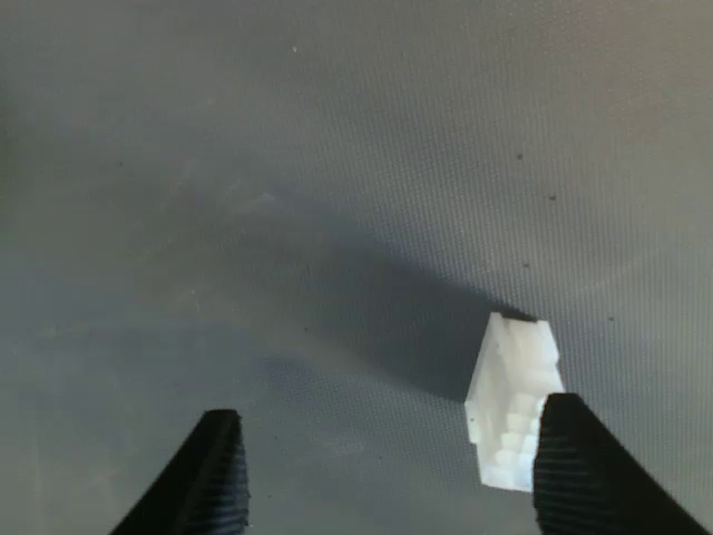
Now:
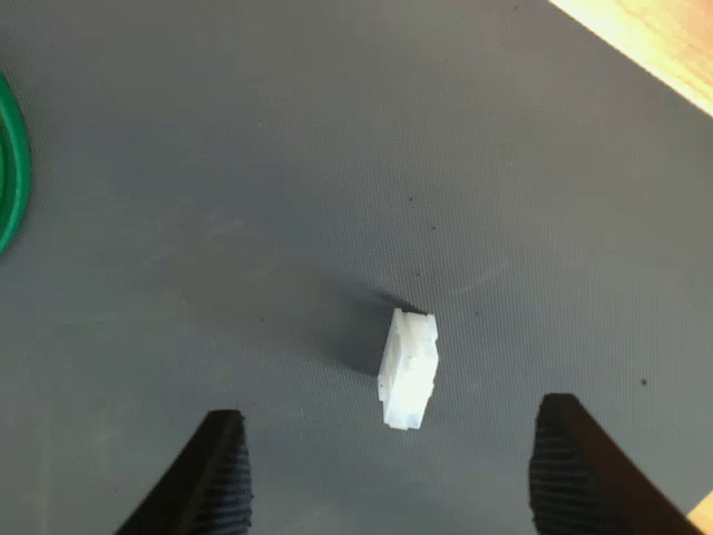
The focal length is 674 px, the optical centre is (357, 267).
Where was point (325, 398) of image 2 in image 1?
[393, 429]
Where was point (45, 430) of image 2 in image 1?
[33, 465]
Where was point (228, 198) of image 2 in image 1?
[254, 162]
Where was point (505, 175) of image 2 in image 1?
[668, 117]
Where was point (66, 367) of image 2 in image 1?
[51, 389]
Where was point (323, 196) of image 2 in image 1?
[390, 156]
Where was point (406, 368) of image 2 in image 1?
[516, 408]
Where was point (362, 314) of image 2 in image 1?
[444, 321]
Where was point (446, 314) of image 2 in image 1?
[566, 320]
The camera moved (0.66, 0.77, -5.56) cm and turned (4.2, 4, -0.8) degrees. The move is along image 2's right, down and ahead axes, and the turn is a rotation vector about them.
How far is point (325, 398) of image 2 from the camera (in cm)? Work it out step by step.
Same point in image 1: (393, 429)
Lens distortion: small
With the camera's turn undone = (393, 429) rotated by (-4.2, -4, 0.8) degrees = (343, 482)
Disparity in y = 482 − 398 = 84 px
Pixels from centre = 482 − 267 = 215 px
Depth = (focal length × move down − pixels from centre × move ahead) / disparity = (674 × 0.77 − 215 × (-5.56)) / 84 = (518.98 − (-1195.4)) / 84 = 1714.38 / 84 = 20.4 cm
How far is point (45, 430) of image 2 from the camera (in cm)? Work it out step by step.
Same point in image 1: (33, 465)
Lens distortion: small
With the camera's turn undone = (33, 465) rotated by (-4.2, -4, 0.8) degrees = (-40, 523)
Disparity in y = 523 − 430 = 93 px
Pixels from centre = 523 − 267 = 256 px
Depth = (focal length × move down − pixels from centre × move ahead) / disparity = (674 × 0.77 − 256 × (-5.56)) / 93 = (518.98 − (-1423.36)) / 93 = 1942.34 / 93 = 20.9 cm
